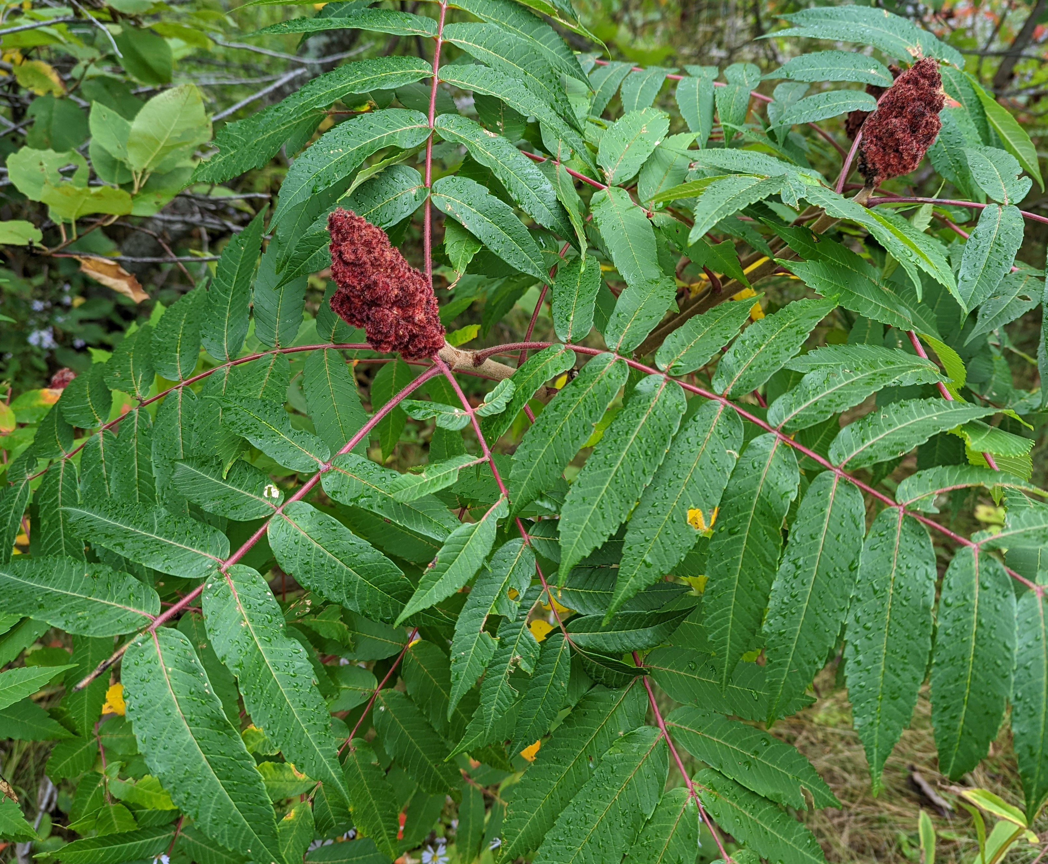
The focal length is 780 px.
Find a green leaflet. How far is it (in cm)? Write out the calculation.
Pixel: (889, 634)
Opposite edges: (874, 793), (901, 512)
Size in the image = √((901 - 874)² + (793 - 512)²) = 282 px
True size ≈ 10.1 cm
Depth = focal length × true size / size in the image = 780 × 10.1 / 282 = 27.9 cm
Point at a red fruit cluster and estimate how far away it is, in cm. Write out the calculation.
Pixel: (381, 289)
Opposite edges: (331, 214), (428, 356)
Size in the image = √((428 - 331)² + (356 - 214)²) = 172 px
True size ≈ 7.6 cm
Depth = focal length × true size / size in the image = 780 × 7.6 / 172 = 34.5 cm
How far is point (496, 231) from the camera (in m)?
0.361
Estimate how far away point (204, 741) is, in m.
0.284
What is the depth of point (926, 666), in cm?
28.0
